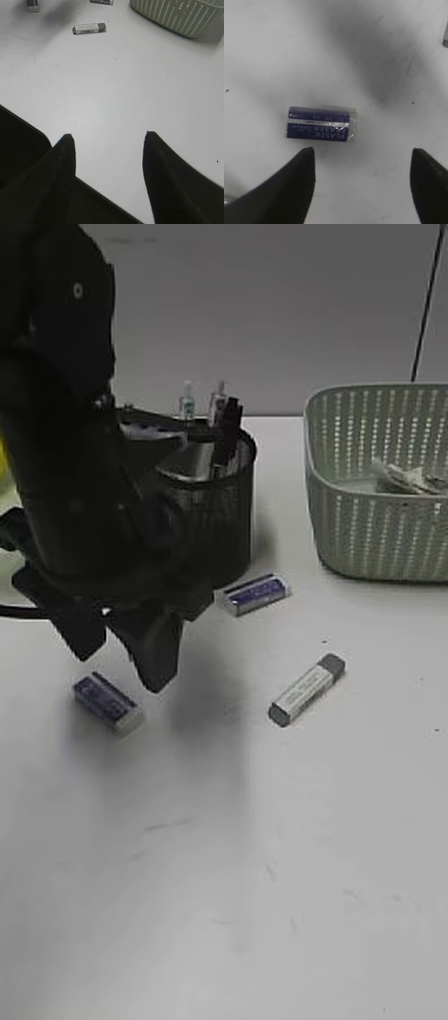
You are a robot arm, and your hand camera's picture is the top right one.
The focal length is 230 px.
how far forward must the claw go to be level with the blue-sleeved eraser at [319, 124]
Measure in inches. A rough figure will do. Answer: 2 inches
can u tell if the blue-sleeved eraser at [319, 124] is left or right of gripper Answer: left
